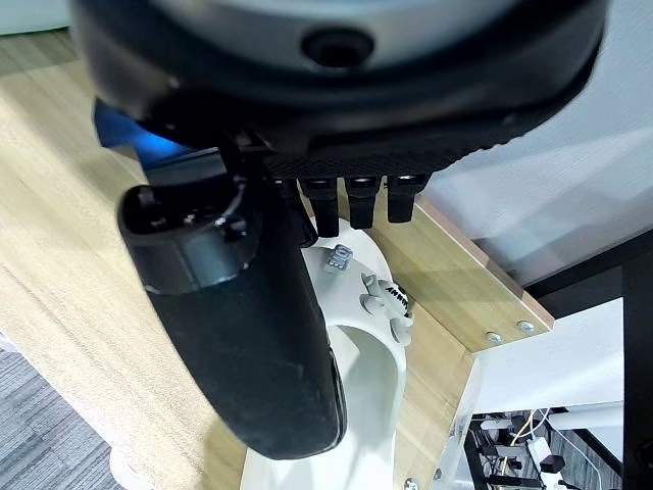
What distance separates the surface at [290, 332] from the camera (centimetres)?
~6.9 centimeters
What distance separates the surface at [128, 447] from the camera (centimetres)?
~17.6 centimeters
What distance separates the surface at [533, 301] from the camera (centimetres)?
~25.1 centimeters
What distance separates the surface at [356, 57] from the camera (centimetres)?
~4.5 centimeters
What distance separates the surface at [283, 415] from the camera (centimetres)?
~7.8 centimeters
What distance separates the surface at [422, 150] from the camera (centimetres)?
~6.1 centimeters
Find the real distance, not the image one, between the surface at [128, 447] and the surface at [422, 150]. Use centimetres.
~21.9 centimeters
